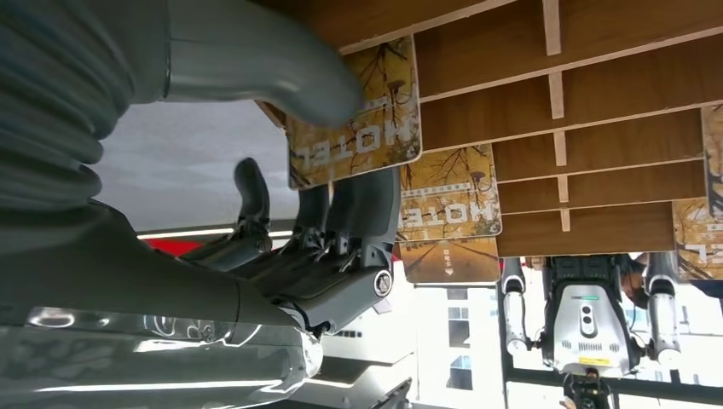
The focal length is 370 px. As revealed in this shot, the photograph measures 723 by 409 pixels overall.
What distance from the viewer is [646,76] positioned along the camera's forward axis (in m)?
0.097

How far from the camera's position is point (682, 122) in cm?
11.0

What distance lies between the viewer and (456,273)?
186 mm

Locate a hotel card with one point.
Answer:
(354, 119)

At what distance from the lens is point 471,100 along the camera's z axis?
4.71 inches

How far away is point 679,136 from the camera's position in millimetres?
110
